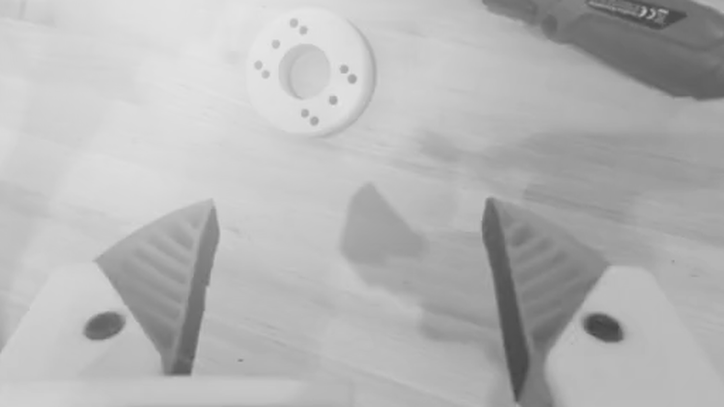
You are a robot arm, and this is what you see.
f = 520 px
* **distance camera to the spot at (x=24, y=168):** 0.43 meters
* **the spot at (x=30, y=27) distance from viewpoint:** 0.42 meters
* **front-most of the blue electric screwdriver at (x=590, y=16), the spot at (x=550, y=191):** the blue electric screwdriver at (x=590, y=16)
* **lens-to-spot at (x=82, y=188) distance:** 0.42 meters
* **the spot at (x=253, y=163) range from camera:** 0.38 meters
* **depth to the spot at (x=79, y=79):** 0.41 meters
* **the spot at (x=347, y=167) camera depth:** 0.37 meters
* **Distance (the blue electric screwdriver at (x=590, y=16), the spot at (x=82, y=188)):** 0.39 meters
